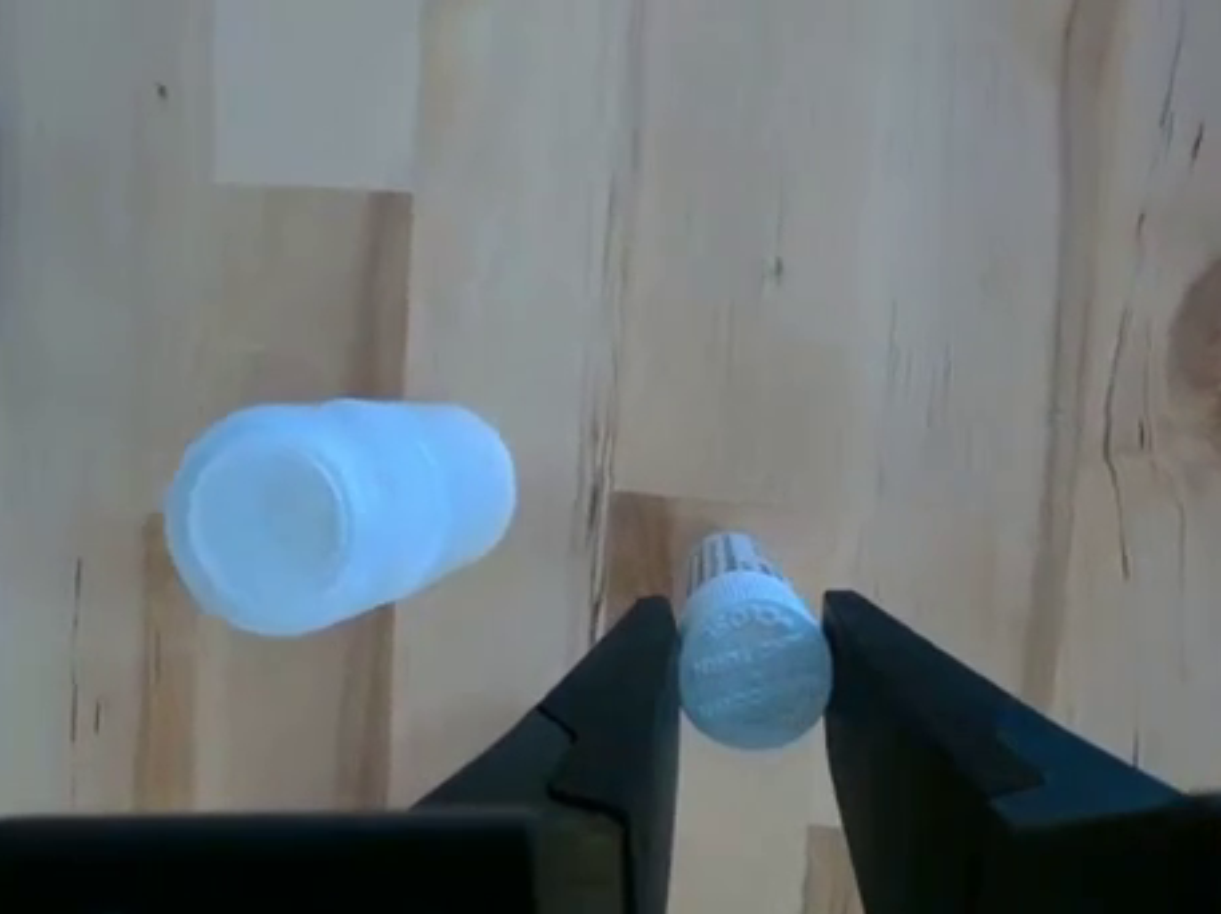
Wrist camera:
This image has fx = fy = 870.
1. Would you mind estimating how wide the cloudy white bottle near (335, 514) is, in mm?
Around 30 mm.
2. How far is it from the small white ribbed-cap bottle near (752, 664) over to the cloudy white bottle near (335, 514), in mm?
Around 57 mm.
